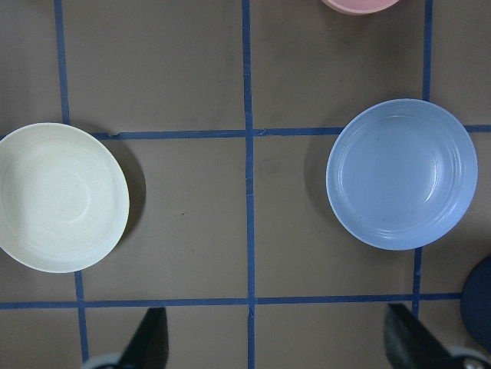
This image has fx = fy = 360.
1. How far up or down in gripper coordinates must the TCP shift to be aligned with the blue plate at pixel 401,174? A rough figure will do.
You'd move 3 centimeters up.
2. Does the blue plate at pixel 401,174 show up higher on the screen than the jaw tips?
Yes.
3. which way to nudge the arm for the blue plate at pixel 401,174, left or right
Right, judging by the image.
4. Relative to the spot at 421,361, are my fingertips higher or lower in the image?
The fingertips are higher in the image.
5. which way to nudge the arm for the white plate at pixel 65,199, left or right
Left, judging by the image.
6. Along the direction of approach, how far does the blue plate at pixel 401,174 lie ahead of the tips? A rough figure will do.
34 centimeters along the approach axis.
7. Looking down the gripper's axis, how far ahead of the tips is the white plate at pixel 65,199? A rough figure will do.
33 centimeters in the pointing direction.
